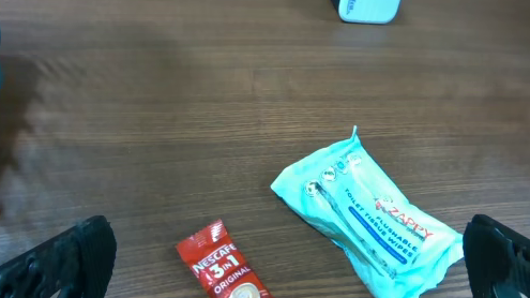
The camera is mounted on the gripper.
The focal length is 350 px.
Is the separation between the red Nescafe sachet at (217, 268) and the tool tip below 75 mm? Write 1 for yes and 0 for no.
0

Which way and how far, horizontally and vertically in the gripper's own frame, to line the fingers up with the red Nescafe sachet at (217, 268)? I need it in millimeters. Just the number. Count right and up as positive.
(-46, -109)

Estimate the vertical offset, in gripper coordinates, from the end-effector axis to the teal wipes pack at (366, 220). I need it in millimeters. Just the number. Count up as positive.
-100

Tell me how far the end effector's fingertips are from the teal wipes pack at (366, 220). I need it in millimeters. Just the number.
158

